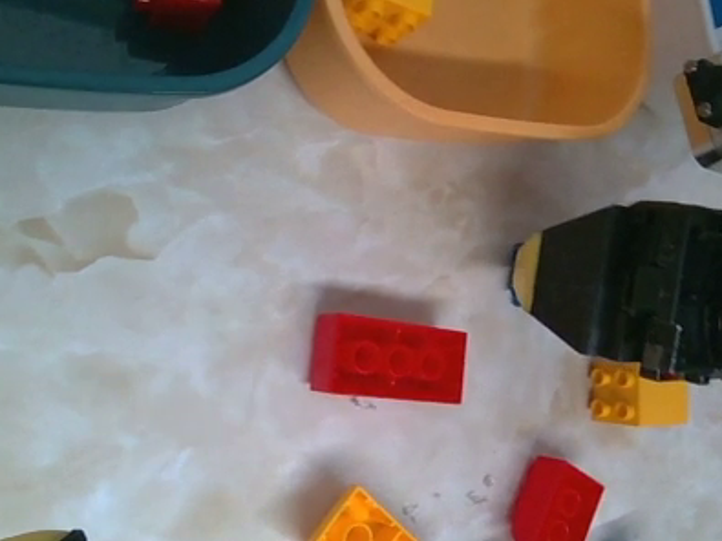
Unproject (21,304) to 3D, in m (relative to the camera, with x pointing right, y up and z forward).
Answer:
(-0.115, -0.012, 0.250)

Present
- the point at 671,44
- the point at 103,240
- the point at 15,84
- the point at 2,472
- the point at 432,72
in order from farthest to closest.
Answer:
the point at 671,44
the point at 432,72
the point at 103,240
the point at 2,472
the point at 15,84

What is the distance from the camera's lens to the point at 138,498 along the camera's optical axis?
0.262 m

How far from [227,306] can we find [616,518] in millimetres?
243

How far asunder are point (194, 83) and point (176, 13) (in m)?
0.062

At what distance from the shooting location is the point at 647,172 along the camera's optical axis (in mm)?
408

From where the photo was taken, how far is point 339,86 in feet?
0.896

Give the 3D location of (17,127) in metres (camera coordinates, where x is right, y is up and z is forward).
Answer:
(-0.117, 0.049, 0.255)

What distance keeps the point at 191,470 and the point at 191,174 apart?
0.113 m

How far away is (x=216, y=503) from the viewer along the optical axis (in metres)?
0.275

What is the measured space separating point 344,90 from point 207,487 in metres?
0.159

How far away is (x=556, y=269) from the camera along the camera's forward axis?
0.294 m

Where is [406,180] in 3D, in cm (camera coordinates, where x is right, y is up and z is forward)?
(2.1, 4.1, 32.9)

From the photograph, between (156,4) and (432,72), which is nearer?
(156,4)

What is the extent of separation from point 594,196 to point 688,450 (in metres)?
0.161

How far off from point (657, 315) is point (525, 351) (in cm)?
10.8

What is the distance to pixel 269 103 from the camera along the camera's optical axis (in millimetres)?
300

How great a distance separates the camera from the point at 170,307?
27.4 centimetres

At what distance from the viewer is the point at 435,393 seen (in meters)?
0.303

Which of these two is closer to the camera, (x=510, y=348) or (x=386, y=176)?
(x=386, y=176)

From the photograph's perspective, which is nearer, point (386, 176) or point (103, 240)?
point (103, 240)

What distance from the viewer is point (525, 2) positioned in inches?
14.35

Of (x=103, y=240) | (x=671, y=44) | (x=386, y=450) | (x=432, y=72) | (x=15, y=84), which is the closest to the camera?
(x=15, y=84)
